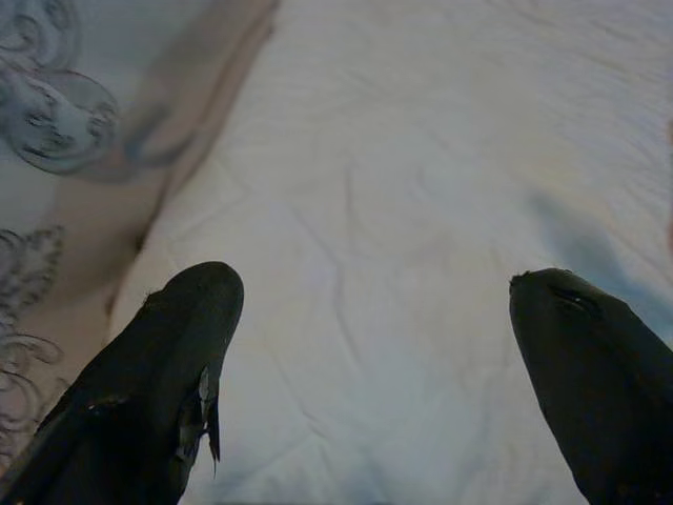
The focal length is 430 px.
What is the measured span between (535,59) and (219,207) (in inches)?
18.23

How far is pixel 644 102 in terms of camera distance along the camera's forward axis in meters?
0.52

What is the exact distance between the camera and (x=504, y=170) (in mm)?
424

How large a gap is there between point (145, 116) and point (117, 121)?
45mm

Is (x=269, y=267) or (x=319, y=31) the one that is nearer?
(x=269, y=267)

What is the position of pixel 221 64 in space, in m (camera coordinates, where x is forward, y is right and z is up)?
(0.510, -0.141, 0.224)

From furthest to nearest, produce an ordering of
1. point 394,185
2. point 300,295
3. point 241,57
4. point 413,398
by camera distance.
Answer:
point 241,57 → point 394,185 → point 300,295 → point 413,398

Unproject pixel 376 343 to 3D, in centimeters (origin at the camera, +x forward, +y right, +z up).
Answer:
(30.9, 2.6, -6.4)

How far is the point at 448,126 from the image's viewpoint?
46.5 cm

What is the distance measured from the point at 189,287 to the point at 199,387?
0.02 metres

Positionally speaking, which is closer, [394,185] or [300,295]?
[300,295]

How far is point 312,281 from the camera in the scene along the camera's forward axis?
0.34 meters

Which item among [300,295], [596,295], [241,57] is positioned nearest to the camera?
[596,295]

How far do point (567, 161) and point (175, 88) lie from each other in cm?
40.3

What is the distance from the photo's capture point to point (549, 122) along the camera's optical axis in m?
0.48

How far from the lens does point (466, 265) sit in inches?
13.80

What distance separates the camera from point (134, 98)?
14.24 inches

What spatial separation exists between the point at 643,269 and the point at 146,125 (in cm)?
44.0

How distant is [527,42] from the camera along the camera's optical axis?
1.955 feet

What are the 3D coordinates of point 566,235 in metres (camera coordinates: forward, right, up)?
(0.374, 0.196, 0.016)

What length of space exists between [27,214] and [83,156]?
0.209ft

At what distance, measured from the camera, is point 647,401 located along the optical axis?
0.06 m

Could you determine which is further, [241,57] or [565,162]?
[241,57]
